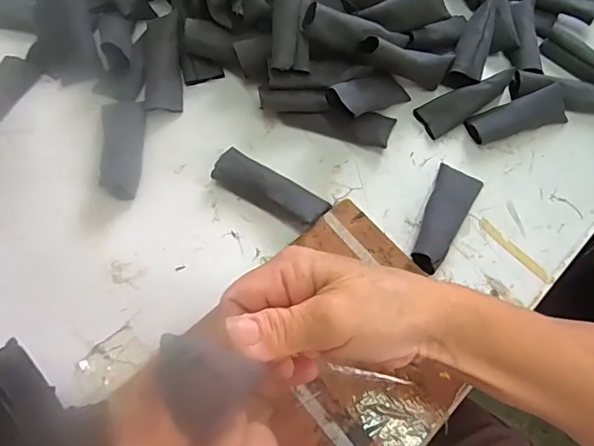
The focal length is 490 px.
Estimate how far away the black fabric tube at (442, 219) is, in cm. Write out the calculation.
Endpoints: (463, 172), (419, 268)
True size: about 9.4 cm
Size in the image = sqrt((463 - 419)^2 + (268 - 172)^2) = 106 px
Distance = focal length * true size / size in the image = 490 * 9.4 / 106 = 43.5 cm
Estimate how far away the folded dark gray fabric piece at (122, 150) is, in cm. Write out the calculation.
Endpoints: (124, 102), (120, 201)
True size: about 9.2 cm
Size in the image = sqrt((124 - 120)^2 + (201 - 102)^2) = 99 px
Distance = focal length * true size / size in the image = 490 * 9.2 / 99 = 45.5 cm
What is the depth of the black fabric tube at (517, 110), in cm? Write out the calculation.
Endpoints: (471, 138), (564, 99)
True size: about 10.1 cm
Size in the image = sqrt((564 - 471)^2 + (138 - 99)^2) = 101 px
Distance = focal length * true size / size in the image = 490 * 10.1 / 101 = 49.0 cm
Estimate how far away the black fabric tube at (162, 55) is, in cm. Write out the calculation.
Endpoints: (171, 10), (174, 113)
True size: about 10.3 cm
Size in the image = sqrt((174 - 171)^2 + (113 - 10)^2) = 103 px
Distance = focal length * true size / size in the image = 490 * 10.3 / 103 = 49.0 cm
